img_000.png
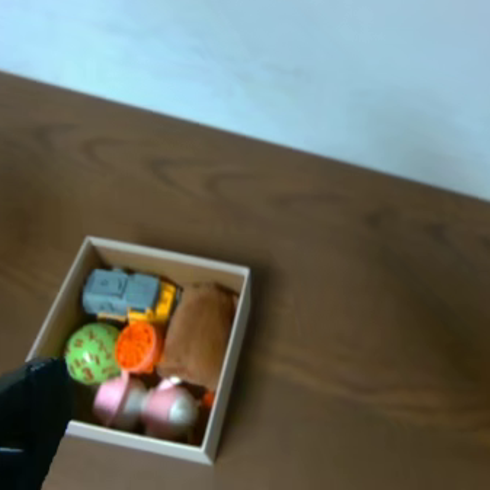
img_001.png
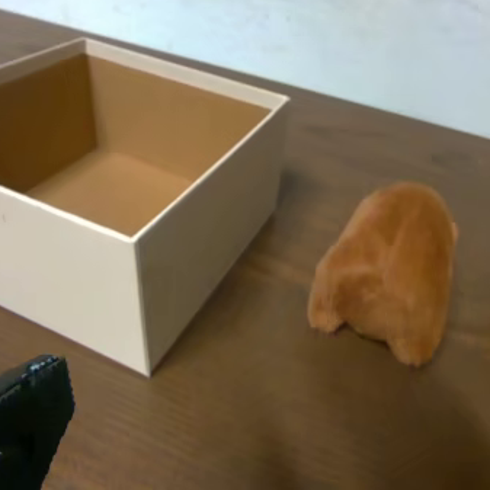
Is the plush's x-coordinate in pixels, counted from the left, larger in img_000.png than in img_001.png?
no
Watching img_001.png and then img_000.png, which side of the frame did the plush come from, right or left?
right
